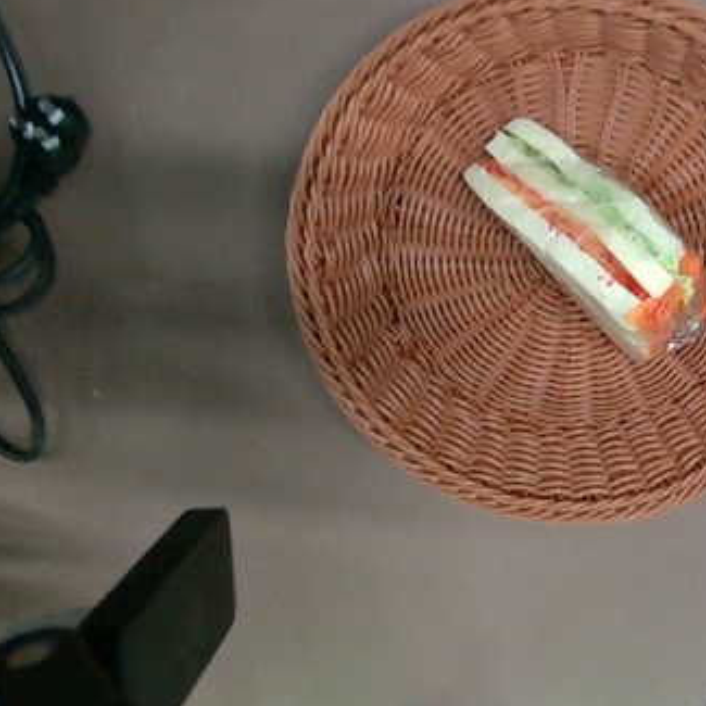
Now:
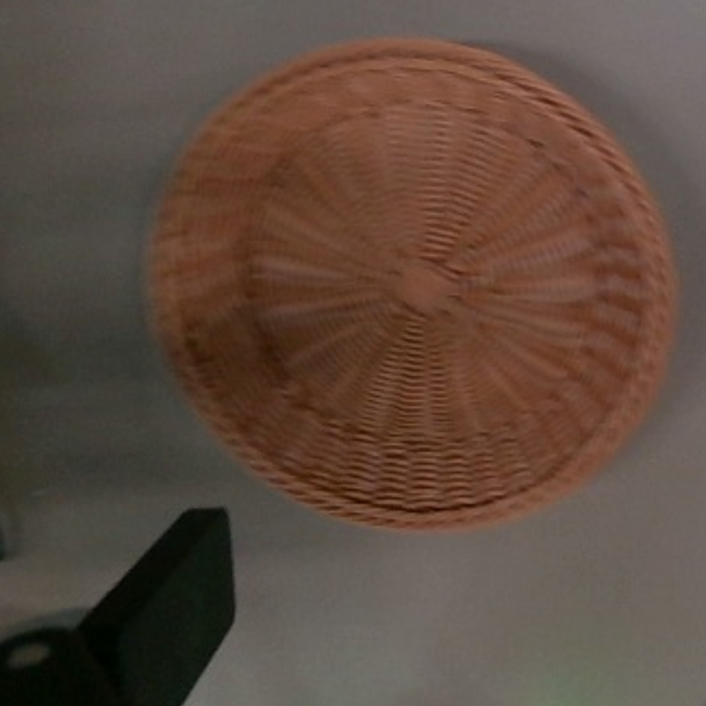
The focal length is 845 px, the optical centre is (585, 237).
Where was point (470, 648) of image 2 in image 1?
[509, 656]
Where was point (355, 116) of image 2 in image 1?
[545, 59]
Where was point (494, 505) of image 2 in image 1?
[594, 503]
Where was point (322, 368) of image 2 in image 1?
[439, 320]
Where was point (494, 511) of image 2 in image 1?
[593, 510]
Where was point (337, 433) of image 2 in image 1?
[438, 393]
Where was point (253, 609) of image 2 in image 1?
[290, 566]
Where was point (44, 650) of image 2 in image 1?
on the gripper
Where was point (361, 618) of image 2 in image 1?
[403, 599]
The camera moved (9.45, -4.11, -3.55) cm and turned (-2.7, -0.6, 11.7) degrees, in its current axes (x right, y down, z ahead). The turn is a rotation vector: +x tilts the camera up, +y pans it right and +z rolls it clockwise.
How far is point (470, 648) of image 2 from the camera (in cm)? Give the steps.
Match in image 1: (509, 656)
Lens distortion: small
Without the rotation = (509, 656) rotated by (2.7, 0.6, -11.7) degrees = (600, 613)
Disparity in x = 600 - 470 = 130 px
Pixels from centre = 600 - 585 = 15 px
Depth = (focal length * move right - pixels from centre * move ahead) / disparity = (845 * 9.45 - 15 * (-3.55)) / 130 = (7985.25 - (-53.25)) / 130 = 8038.5 / 130 = 61.8 cm
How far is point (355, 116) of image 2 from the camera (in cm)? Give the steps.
Match in image 1: (545, 59)
Lens distortion: small
Without the rotation = (545, 59) rotated by (2.7, 0.6, -11.7) degrees = (514, 28)
Disparity in x = 514 - 355 = 159 px
Pixels from centre = 514 - 585 = -71 px
Depth = (focal length * move right - pixels from centre * move ahead) / disparity = (845 * 9.45 - (-71) * (-3.55)) / 159 = (7985.25 - 252.05) / 159 = 7733.2 / 159 = 48.6 cm
